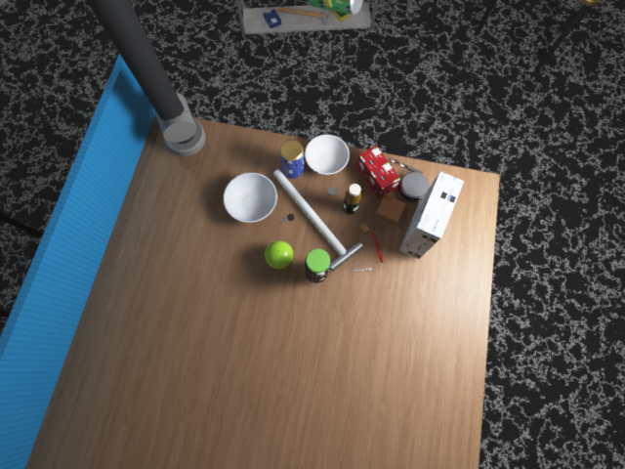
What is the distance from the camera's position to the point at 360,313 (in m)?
1.141

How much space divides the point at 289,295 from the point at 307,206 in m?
0.260

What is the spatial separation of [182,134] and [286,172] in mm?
314

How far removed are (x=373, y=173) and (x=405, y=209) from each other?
5.92 inches

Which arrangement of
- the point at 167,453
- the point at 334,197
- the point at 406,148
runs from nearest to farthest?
the point at 167,453, the point at 334,197, the point at 406,148

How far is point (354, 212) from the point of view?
1.220m

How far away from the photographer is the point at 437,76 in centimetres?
221.7

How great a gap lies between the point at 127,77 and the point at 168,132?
17.7 centimetres

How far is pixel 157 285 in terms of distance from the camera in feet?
3.795

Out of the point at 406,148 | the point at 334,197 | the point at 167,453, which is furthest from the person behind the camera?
the point at 406,148

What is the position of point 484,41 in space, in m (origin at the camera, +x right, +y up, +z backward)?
(0.948, 1.060, -2.291)

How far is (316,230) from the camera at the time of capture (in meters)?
1.212

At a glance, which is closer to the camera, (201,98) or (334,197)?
(334,197)

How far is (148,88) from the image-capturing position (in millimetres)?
1002

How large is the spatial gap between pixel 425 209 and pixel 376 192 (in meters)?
0.244

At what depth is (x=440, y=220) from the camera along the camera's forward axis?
39.54 inches

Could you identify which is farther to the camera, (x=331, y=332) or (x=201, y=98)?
(x=201, y=98)

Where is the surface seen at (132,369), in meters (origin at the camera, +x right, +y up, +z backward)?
(-0.471, -0.353, -1.089)

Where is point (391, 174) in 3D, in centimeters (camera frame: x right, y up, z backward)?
(22.4, 17.1, -118.9)

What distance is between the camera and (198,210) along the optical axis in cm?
122.6

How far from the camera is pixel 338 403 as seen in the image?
1071mm

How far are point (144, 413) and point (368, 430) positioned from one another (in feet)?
1.872

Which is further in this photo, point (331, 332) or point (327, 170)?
point (327, 170)
